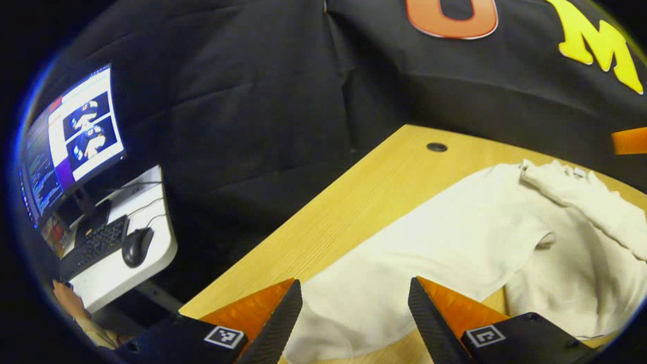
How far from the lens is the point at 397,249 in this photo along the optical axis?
0.249m

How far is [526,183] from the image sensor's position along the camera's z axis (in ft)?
0.985

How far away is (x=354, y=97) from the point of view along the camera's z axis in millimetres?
732

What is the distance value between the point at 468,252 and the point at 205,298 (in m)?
0.347

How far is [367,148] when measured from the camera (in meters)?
0.835

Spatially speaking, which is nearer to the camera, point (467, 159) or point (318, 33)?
point (467, 159)

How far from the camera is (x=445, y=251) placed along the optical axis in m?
0.234

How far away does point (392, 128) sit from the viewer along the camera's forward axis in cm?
74.8

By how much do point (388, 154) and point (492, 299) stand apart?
38.6cm

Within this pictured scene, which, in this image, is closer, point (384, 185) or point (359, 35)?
point (384, 185)

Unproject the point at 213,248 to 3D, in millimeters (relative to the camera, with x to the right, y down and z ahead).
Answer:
(-463, 298, 806)

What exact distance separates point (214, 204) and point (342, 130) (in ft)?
1.821

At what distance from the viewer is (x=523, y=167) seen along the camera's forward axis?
12.40 inches

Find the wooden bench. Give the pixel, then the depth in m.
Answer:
(360, 194), 0.366 m

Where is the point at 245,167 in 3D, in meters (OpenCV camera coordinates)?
(-0.267, -0.057, 0.731)

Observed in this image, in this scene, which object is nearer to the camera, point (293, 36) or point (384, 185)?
point (384, 185)

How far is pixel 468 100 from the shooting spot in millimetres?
507

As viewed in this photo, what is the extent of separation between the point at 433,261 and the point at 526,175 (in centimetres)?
29.3
